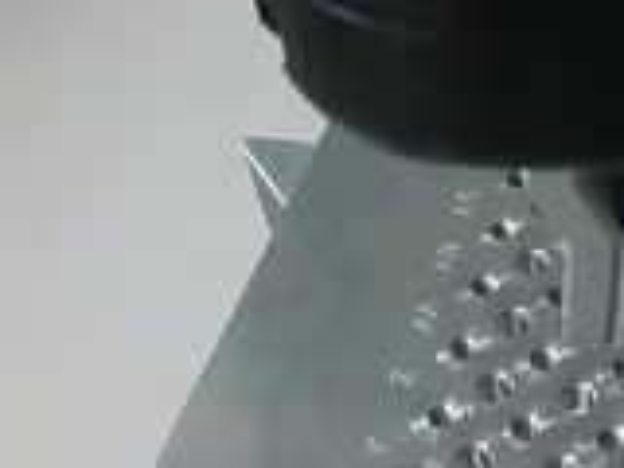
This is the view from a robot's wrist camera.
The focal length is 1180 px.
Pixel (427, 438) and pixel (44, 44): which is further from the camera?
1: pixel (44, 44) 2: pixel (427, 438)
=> 1
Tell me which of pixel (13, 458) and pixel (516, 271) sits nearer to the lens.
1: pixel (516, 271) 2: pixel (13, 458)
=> 1
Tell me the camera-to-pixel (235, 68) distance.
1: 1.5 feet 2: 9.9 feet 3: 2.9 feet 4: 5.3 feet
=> 4
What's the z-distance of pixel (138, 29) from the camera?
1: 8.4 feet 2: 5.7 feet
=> 2
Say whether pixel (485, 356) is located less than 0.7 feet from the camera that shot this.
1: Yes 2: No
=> 2
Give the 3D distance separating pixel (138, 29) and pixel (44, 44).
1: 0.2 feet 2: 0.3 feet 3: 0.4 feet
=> 3
